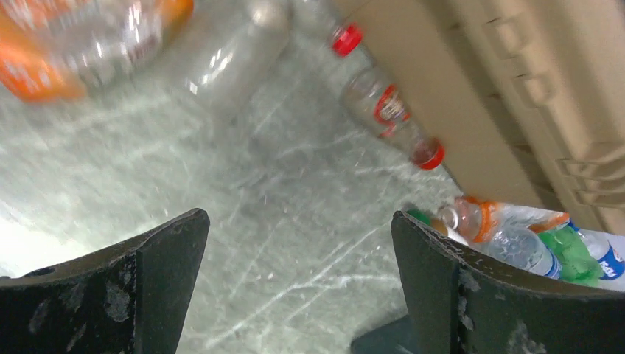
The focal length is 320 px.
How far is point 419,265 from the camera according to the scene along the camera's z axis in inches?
4.34

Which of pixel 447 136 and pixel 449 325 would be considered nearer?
pixel 449 325

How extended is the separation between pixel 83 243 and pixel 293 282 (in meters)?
0.204

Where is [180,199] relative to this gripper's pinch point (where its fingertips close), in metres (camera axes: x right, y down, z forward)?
(-0.117, 0.002, 0.150)

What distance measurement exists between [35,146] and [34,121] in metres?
0.020

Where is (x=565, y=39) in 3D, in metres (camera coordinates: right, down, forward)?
(0.177, -0.097, 0.219)

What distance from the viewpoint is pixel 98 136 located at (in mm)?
268

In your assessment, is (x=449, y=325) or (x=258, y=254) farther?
(x=258, y=254)

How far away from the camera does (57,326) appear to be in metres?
0.062

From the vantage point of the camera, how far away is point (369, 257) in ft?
1.313

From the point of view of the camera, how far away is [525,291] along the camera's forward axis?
5.7 centimetres

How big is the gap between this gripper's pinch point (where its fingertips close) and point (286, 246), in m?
0.209

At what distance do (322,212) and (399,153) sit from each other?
13.4 centimetres

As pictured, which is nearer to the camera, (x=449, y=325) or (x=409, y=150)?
(x=449, y=325)

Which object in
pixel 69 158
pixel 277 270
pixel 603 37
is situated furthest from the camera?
pixel 277 270

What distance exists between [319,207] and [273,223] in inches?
2.23

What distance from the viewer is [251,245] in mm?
332

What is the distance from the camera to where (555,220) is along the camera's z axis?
0.475m

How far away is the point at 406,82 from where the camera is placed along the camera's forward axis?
36.3 centimetres

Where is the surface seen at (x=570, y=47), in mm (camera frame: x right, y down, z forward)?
(182, -92, 220)

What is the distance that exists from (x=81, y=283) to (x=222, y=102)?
256 mm

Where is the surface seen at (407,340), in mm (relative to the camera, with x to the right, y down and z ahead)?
(113, 191, 374)

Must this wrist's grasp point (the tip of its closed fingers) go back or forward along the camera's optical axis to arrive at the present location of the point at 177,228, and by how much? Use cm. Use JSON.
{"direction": "back", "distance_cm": 3.3}

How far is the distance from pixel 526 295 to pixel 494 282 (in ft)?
0.043

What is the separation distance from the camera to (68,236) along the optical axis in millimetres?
262

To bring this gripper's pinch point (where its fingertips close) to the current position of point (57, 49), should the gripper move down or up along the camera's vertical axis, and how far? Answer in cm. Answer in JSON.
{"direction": "up", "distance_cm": 10.1}

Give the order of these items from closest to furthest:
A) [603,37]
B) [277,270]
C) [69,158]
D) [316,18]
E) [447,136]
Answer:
[603,37]
[69,158]
[316,18]
[277,270]
[447,136]
